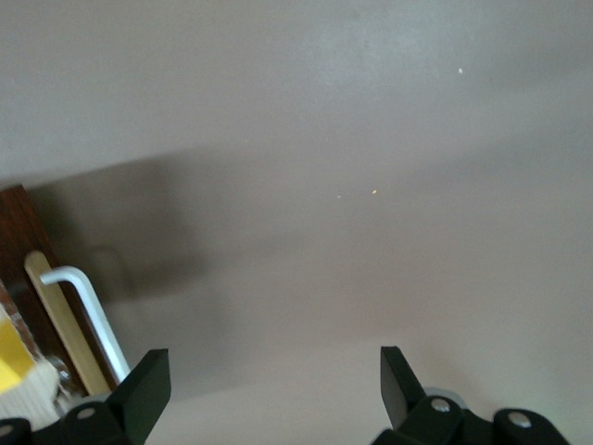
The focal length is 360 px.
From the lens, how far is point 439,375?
1.827ft

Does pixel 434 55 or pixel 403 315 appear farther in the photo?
pixel 403 315

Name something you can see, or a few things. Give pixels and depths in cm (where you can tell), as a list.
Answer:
- yellow block (10, 362)
- handle (88, 306): 32.8 cm

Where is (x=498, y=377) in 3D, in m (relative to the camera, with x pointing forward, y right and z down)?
(0.567, 0.319, 0.245)

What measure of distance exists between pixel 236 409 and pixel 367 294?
0.272 meters

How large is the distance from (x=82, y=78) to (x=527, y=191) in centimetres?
56.1

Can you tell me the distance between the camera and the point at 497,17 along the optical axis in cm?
40.4

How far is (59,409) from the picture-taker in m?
0.310

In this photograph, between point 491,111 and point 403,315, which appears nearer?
point 491,111

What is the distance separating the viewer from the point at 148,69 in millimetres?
395

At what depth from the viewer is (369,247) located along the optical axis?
1.579 feet

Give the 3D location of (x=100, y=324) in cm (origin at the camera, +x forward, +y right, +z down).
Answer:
(33.5, -18.7, 9.4)

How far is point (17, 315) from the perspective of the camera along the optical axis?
282mm

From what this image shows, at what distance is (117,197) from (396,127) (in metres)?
0.351

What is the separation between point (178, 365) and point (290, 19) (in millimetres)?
478

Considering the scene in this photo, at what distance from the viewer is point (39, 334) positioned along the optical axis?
11.72 inches

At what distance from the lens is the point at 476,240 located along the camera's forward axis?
489 millimetres

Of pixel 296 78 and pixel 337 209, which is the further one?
pixel 337 209
